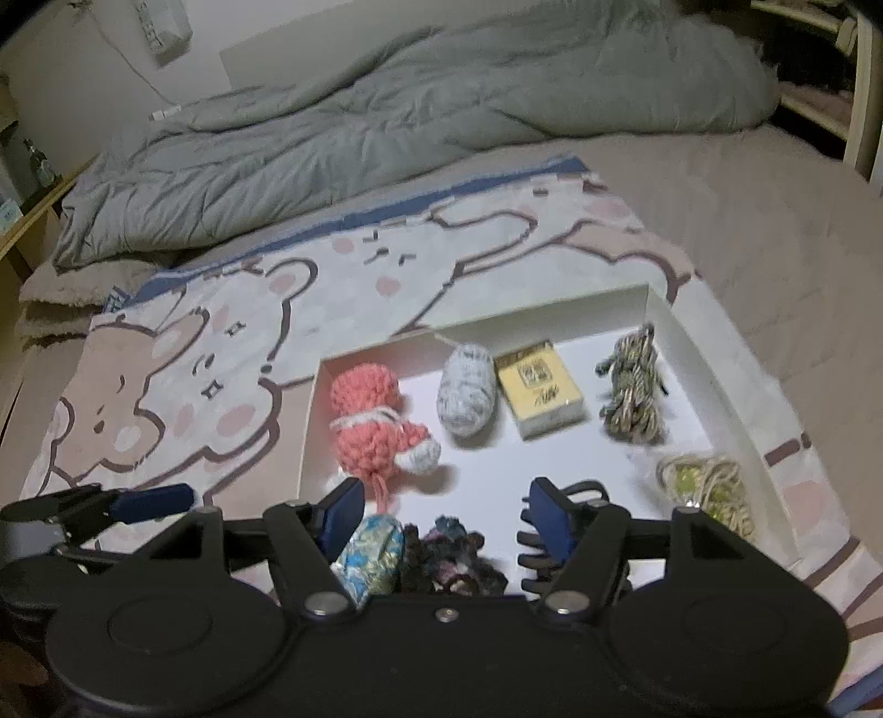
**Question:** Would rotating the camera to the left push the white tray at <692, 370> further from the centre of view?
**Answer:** yes

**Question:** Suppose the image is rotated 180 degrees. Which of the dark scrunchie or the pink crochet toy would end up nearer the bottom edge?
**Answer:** the pink crochet toy

